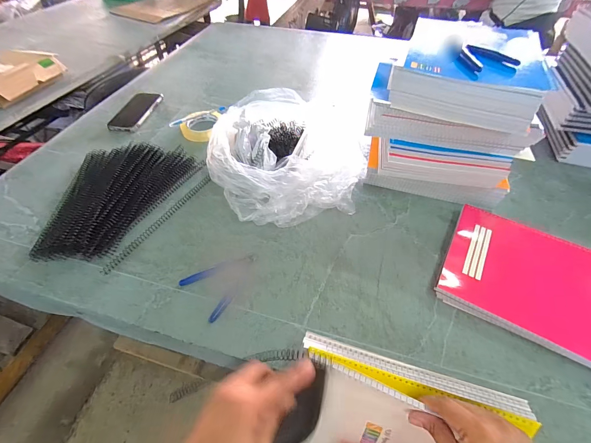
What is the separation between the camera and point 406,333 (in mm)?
396

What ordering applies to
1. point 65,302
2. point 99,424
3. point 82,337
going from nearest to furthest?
point 65,302 < point 99,424 < point 82,337

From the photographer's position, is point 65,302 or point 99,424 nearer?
point 65,302

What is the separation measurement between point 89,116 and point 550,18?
6.922 ft

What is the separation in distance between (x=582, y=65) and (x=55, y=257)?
1061 millimetres

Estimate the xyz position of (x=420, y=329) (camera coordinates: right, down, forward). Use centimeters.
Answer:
(17.8, 15.3, 40.1)

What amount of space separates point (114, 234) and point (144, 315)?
0.170 meters

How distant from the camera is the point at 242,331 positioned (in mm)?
399

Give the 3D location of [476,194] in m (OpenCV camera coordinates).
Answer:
(0.343, -0.051, 0.535)

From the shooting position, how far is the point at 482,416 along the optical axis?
0.256 m

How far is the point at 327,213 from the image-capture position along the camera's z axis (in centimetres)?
53.4

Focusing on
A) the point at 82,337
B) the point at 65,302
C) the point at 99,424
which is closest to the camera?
the point at 65,302

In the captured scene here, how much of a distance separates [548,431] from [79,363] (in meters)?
1.467

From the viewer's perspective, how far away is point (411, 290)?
43.4 cm

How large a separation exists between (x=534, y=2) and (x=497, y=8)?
190mm

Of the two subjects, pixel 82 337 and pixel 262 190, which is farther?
pixel 82 337

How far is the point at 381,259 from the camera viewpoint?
47.2 cm

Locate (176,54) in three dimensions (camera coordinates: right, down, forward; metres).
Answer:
(-0.404, -0.570, 0.961)

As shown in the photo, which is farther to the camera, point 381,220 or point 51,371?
point 51,371

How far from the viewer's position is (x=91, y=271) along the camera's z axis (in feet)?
1.502

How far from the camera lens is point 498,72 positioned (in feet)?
1.405

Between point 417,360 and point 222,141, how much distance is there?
18.66 inches

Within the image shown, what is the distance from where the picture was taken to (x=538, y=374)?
36.5 cm
